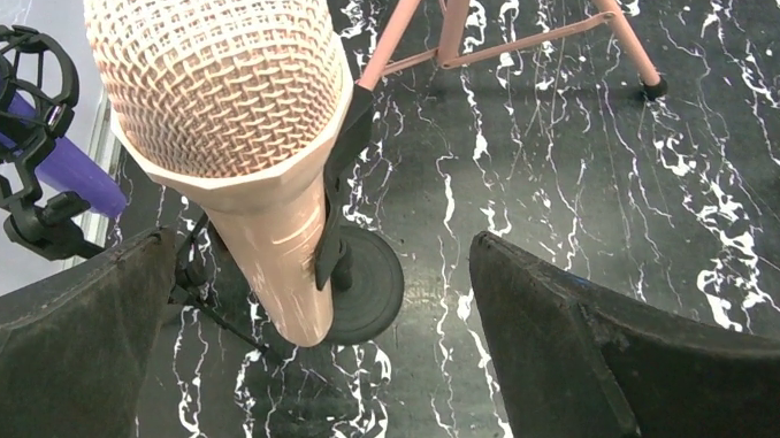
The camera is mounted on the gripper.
how far is the hand from the base disc at the finger tips
Answer: 12.7 inches
